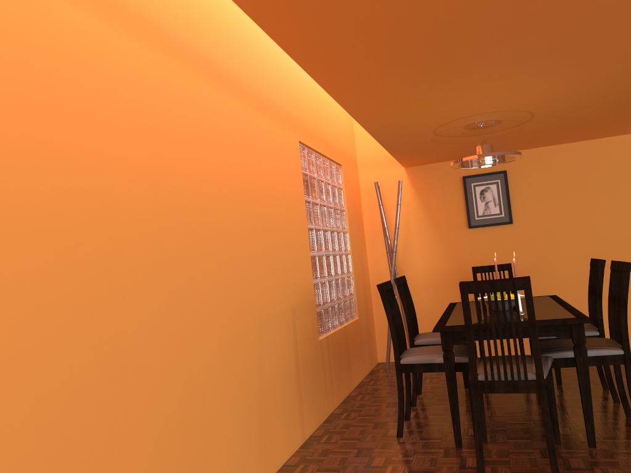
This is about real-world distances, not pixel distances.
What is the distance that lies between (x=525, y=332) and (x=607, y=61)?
1.29 metres

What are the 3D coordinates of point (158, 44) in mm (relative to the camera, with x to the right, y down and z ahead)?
(-565, -691, 1960)

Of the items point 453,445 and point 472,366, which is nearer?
point 472,366

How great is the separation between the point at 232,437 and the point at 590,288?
2.38 meters

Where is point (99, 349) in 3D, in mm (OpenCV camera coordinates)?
(-591, 309, 1495)

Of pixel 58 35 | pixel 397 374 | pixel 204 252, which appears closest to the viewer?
pixel 58 35

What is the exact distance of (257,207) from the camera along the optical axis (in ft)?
8.72

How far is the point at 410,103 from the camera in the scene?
283 centimetres

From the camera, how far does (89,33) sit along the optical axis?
160 cm

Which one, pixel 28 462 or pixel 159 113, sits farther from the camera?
pixel 159 113

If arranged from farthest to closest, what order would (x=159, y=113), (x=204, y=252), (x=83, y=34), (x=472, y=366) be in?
(x=472, y=366)
(x=204, y=252)
(x=159, y=113)
(x=83, y=34)

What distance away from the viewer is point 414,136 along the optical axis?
3630 millimetres

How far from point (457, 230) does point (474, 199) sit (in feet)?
0.98

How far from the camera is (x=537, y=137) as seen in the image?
411 cm

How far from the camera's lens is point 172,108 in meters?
2.00

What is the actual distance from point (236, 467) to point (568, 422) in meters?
1.73

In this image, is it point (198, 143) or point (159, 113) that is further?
point (198, 143)

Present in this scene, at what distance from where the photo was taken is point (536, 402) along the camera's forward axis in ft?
10.5

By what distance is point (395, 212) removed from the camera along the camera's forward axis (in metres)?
4.90

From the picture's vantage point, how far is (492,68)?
7.91ft

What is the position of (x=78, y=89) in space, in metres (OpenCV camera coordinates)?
(-0.66, -0.41, 1.53)

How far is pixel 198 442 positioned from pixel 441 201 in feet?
11.2

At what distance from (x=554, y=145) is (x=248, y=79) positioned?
9.56 feet
